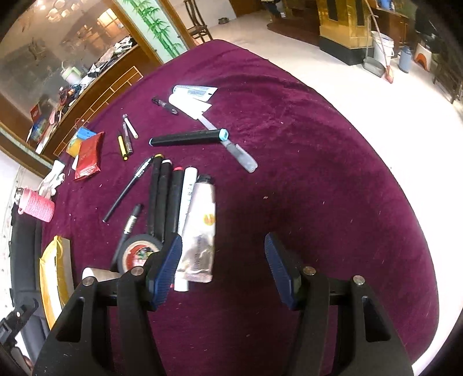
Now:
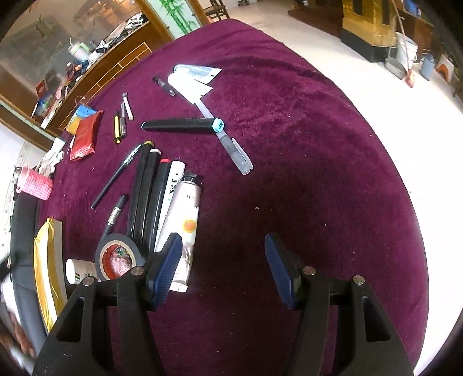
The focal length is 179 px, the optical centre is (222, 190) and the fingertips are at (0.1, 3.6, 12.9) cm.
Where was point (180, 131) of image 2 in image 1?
[188, 143]
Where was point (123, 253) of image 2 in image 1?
[145, 255]
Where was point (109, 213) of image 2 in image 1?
[124, 223]
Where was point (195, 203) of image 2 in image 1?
[213, 200]
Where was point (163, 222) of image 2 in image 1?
[185, 220]
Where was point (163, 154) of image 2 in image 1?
[174, 164]
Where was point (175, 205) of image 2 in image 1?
[194, 203]
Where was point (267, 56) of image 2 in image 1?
[256, 74]
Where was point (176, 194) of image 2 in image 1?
[195, 194]
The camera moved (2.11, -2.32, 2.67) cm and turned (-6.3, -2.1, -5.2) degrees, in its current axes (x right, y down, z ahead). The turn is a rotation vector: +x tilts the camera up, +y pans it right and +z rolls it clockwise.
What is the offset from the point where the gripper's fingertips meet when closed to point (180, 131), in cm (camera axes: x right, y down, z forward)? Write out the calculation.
In image 1: (188, 143)
Lens distortion: too large to triangulate
Estimated depth ≈ 21.3 cm
Right of the camera ≈ -5.3 cm
Down from the camera ≈ -7.5 cm
From the fingertips = (right, down, depth) - fingertips = (-5.3, -7.5, 21.3) - (0.1, 3.6, 12.9) = (-5.4, -11.1, 8.4) cm
Between the fingers? no
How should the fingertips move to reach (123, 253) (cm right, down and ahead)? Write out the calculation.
In image 1: (145, 255)
Lens distortion: too large to triangulate
Estimated depth ≈ 16.1 cm
Right of the camera ≈ -10.5 cm
Down from the camera ≈ 6.7 cm
From the fingertips = (right, down, depth) - fingertips = (-10.5, 6.7, 16.1) - (0.1, 3.6, 12.9) = (-10.6, 3.1, 3.2) cm
Between the fingers? no
